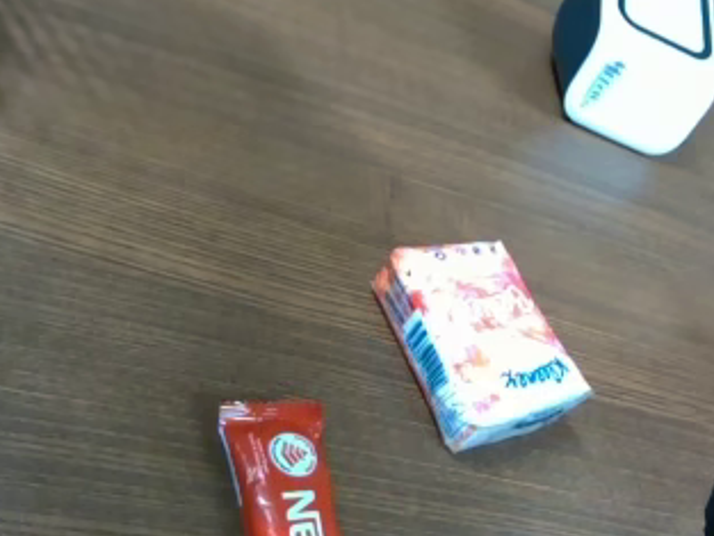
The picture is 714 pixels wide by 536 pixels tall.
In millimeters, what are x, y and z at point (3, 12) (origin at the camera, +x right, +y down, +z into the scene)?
(-154, -111, 313)

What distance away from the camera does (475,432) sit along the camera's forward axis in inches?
9.81

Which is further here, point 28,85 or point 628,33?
point 628,33

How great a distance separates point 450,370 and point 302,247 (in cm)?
8.1

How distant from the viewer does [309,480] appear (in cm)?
21.6

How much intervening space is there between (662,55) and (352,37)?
0.616 feet

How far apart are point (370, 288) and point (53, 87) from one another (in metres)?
0.15

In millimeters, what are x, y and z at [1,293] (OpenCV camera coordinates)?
(-111, 8, 226)

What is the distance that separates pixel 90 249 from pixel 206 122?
0.311 feet

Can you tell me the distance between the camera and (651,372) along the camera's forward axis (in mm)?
341

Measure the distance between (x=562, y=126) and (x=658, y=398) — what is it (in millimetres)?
200

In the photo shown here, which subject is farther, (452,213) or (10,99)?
(452,213)

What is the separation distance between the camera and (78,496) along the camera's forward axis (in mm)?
198

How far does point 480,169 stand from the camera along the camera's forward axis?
1.284 ft

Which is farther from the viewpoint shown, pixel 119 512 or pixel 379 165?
pixel 379 165

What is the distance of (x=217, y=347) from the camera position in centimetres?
24.9

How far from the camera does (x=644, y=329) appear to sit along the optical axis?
1.184 feet

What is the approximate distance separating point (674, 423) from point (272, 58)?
257 millimetres

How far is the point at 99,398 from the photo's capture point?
0.718 feet

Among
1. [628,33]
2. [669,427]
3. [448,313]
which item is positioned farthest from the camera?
[628,33]

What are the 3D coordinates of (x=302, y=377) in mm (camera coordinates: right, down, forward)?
(-19, 38, 256)

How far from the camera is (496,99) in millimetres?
453

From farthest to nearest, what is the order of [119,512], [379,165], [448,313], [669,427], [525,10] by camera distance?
1. [525,10]
2. [379,165]
3. [669,427]
4. [448,313]
5. [119,512]
